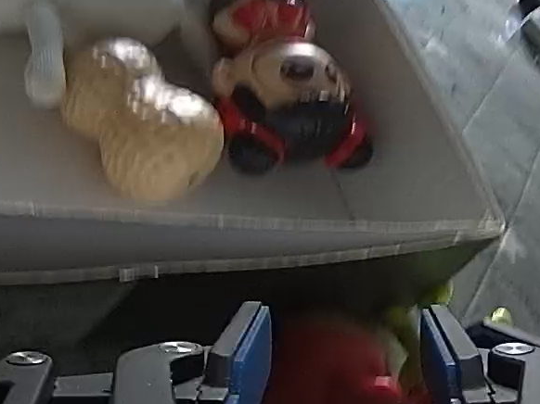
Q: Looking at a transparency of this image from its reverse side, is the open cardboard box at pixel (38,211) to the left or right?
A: right
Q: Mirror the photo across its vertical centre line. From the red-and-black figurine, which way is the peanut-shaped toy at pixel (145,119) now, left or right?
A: right
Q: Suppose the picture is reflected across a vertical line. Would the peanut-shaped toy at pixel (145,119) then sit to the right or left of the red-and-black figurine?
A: right
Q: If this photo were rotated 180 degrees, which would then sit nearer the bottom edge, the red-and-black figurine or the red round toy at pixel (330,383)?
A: the red-and-black figurine
